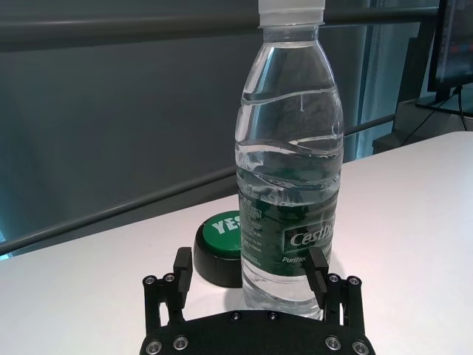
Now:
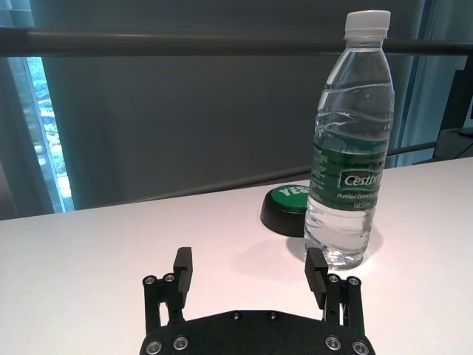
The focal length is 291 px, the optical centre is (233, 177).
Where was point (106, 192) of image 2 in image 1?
[37, 215]
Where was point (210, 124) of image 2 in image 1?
[151, 123]
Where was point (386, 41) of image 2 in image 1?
[337, 11]
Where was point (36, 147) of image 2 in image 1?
out of view
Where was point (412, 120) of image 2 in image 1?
[370, 93]
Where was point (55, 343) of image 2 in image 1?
out of view
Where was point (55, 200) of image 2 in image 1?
out of view
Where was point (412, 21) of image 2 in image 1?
out of view
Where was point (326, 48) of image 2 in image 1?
hidden
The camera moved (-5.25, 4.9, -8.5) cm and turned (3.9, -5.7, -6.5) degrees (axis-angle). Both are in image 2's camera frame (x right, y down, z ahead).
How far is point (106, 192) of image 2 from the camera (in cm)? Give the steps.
Match in image 1: (37, 215)
Lens distortion: small
With the camera's turn undone = (37, 215) rotated by (-3.9, 5.7, 6.5) degrees = (71, 213)
Disparity in x = 71 − 106 = -35 px
Pixels from centre = 71 − 233 = -162 px
Depth = (focal length × move right − pixels from centre × move ahead) / disparity = (291 × (-5.25) − (-162) × (-8.5)) / (-35) = (-1527.75 − 1377) / (-35) = -2904.75 / (-35) = 83.0 cm
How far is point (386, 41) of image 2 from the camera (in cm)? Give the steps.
Match in image 1: (337, 11)
Lens distortion: small
With the camera's turn undone = (337, 11) rotated by (-3.9, 5.7, 6.5) degrees = (384, 44)
Disparity in y = 44 − 41 = 3 px, too small to triangulate
Depth by eye ≈ 79.8 cm
